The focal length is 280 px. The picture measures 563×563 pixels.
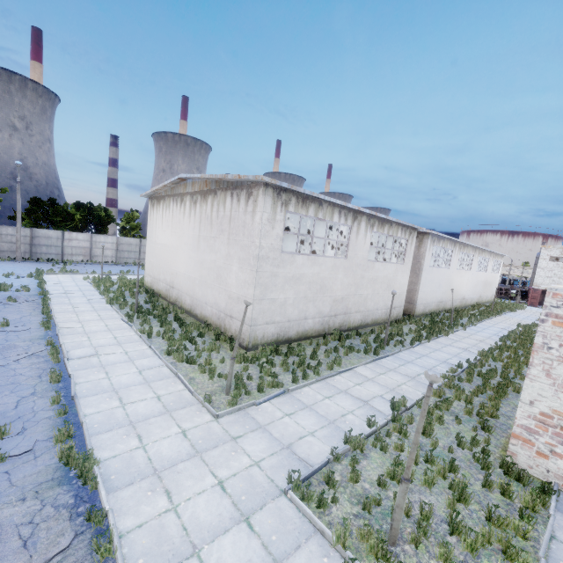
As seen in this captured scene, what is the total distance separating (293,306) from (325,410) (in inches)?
257

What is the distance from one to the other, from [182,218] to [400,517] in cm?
1885

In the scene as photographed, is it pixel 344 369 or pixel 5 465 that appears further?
pixel 344 369

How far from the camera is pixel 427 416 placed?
30.0 feet

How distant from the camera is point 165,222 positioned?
2162 cm

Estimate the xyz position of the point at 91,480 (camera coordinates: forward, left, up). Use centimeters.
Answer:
(581, 391, -411)

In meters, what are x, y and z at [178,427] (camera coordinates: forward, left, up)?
(7.78, 2.86, -4.05)

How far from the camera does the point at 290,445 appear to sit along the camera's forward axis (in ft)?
25.0

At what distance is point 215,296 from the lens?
627 inches

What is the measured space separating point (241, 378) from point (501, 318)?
1344 inches

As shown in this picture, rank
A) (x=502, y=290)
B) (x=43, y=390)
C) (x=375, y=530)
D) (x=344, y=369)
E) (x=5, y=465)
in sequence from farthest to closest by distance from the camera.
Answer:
(x=502, y=290) → (x=344, y=369) → (x=43, y=390) → (x=5, y=465) → (x=375, y=530)

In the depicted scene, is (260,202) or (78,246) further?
(78,246)

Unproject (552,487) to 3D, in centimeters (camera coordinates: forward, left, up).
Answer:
(726, -697, -532)

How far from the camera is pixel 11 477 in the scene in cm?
574

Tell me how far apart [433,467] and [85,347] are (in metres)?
13.4

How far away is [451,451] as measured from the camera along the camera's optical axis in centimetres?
809

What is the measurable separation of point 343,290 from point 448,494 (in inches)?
484

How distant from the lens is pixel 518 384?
1271 cm

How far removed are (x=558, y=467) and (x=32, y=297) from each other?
26.0 m

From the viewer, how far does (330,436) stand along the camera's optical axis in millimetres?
8188

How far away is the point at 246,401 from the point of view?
9.45 metres

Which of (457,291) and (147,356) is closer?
(147,356)

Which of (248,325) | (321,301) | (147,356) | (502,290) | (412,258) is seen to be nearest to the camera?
(147,356)
